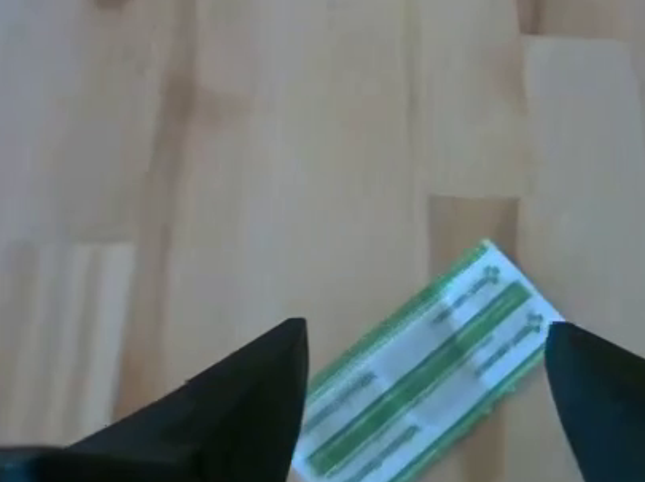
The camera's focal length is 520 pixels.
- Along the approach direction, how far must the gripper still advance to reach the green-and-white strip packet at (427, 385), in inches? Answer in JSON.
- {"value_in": 1.4}
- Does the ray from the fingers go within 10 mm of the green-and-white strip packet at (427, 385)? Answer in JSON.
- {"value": false}
